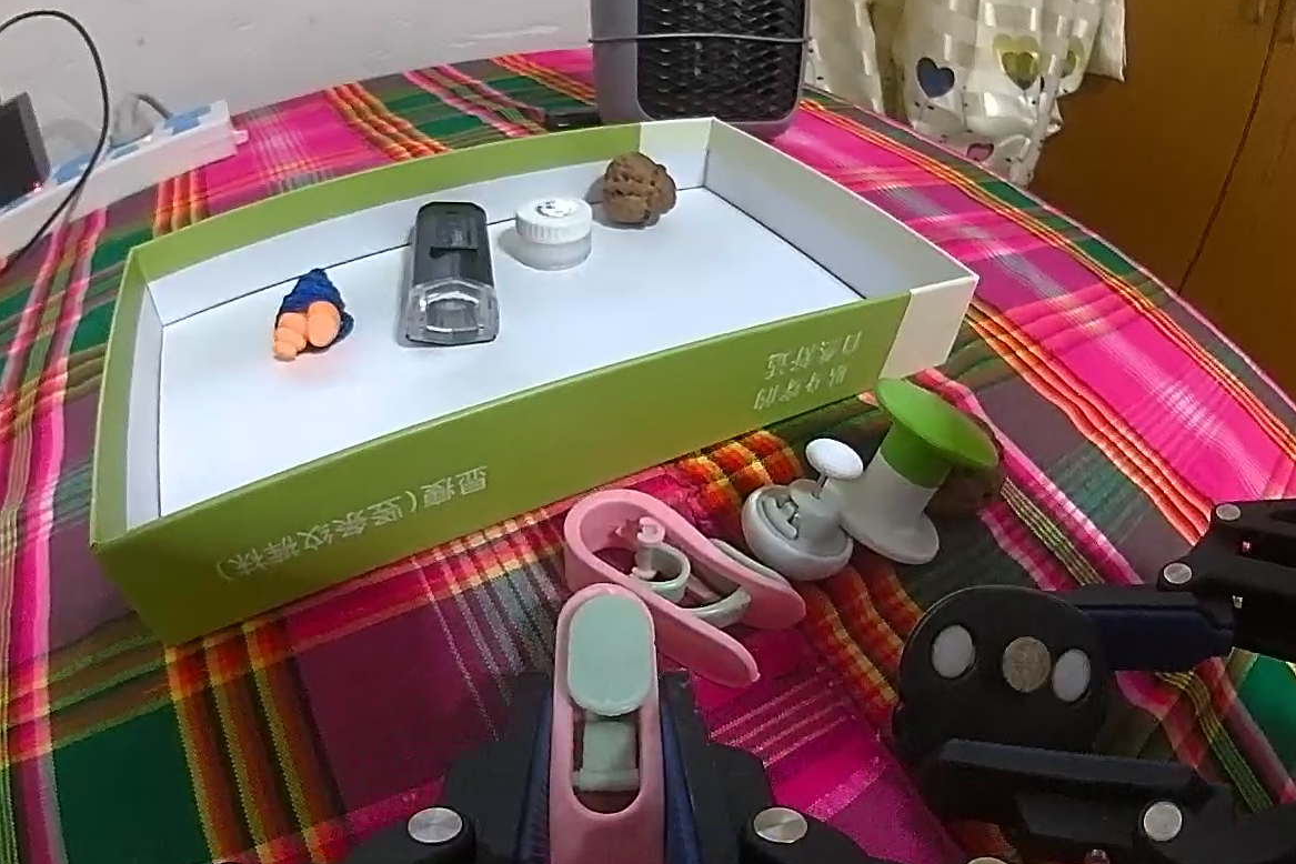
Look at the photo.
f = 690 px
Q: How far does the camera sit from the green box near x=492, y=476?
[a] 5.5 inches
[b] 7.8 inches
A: [a]
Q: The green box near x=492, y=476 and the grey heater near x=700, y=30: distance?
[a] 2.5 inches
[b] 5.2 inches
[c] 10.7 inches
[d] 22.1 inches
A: [c]
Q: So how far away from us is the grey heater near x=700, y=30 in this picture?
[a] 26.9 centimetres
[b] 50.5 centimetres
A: [a]
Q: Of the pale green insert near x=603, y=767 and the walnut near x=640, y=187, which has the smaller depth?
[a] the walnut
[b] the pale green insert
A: [b]
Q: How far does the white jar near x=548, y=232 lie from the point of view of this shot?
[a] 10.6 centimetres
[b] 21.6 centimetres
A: [b]
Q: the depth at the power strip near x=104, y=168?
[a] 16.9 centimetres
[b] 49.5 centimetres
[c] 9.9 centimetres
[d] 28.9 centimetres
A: [d]
